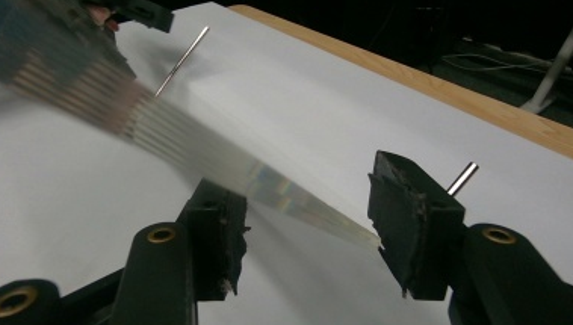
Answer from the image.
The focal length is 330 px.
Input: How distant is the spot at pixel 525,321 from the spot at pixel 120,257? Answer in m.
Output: 0.217
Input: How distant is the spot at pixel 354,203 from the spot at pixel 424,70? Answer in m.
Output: 1.752
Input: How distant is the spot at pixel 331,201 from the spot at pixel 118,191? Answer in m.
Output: 0.165
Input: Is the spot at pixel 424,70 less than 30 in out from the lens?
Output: no
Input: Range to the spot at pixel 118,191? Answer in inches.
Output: 9.9
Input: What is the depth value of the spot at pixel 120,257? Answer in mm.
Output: 208
